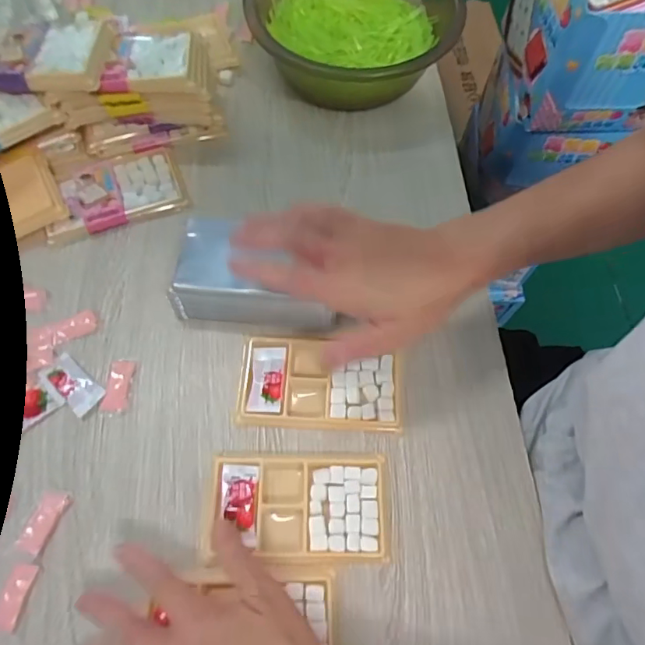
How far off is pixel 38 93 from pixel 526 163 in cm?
52.1

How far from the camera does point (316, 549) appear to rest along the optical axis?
359 mm

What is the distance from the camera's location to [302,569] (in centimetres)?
35.4

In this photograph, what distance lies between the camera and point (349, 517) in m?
0.37

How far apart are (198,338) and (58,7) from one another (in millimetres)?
479

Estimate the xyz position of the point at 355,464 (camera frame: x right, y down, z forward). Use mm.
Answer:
(26, 110, 385)

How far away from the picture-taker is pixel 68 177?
496 mm

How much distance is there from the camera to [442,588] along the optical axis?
360mm

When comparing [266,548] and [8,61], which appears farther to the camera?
[8,61]

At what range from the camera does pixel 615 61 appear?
1.470ft

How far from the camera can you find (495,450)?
1.317 feet

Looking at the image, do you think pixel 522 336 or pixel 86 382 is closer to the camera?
pixel 86 382

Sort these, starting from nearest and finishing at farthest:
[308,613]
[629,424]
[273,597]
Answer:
[629,424] < [273,597] < [308,613]

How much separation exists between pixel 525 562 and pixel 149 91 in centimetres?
51.0

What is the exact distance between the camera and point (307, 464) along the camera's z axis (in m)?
0.39

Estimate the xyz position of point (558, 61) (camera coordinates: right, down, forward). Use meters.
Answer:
(0.216, -0.239, 0.456)

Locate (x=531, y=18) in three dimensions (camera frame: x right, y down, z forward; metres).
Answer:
(0.212, -0.308, 0.504)

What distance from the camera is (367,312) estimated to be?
1.082 feet

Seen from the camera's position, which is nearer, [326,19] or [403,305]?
[403,305]

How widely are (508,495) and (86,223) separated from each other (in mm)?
442

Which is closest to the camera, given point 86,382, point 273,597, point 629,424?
point 629,424

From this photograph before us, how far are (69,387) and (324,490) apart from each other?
0.23 metres

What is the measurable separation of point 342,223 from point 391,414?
0.16m
